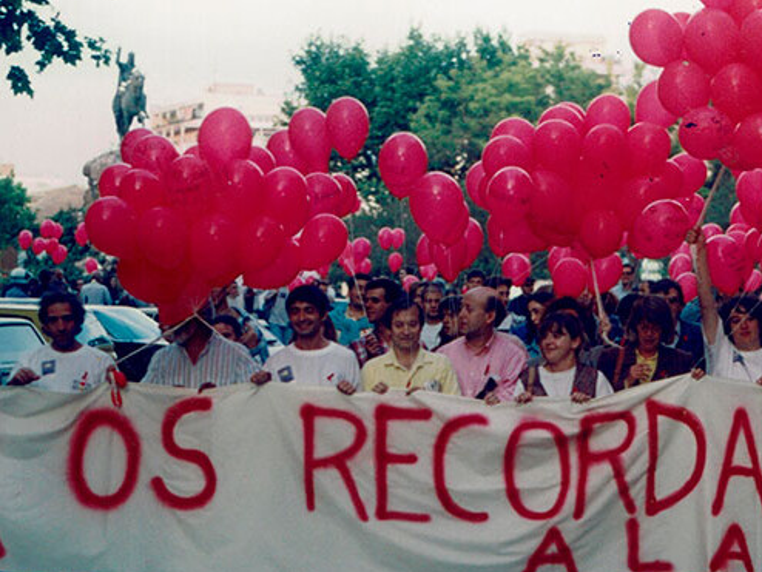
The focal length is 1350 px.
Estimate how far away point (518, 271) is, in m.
12.383
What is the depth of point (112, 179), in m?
7.062
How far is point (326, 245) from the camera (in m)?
8.039
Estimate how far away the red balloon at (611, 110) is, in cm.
814.8
